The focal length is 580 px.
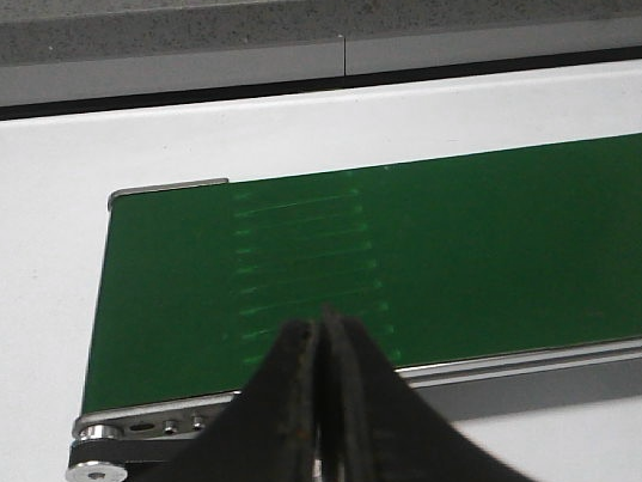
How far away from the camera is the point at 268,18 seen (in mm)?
506

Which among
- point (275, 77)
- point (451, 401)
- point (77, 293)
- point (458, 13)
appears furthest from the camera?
point (275, 77)

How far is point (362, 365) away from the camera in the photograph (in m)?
0.10

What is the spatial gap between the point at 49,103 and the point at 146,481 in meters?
0.57

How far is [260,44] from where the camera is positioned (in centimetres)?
52.8

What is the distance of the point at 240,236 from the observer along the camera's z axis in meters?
0.36

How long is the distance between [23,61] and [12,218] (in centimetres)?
14.9

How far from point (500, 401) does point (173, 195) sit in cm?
23.8

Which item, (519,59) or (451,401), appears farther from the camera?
(519,59)

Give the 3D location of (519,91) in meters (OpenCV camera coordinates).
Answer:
(0.188, -0.141, 0.554)

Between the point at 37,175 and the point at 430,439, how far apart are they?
50.7cm

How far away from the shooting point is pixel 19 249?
0.45m

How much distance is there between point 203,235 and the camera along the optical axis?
1.193 feet

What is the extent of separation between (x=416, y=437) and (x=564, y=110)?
0.52 m

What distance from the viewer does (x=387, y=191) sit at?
0.38m

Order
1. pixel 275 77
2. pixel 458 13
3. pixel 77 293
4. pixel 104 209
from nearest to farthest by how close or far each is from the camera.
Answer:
pixel 77 293 → pixel 104 209 → pixel 458 13 → pixel 275 77

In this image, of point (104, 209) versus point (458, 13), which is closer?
point (104, 209)

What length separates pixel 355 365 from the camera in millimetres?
98

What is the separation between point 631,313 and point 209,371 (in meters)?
0.22

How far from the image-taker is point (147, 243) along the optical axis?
0.36 m

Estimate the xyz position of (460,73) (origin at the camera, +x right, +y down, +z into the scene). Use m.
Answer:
(0.138, -0.165, 0.576)

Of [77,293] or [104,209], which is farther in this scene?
[104,209]

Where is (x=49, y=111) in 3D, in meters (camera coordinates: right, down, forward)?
(-0.260, -0.124, 0.560)
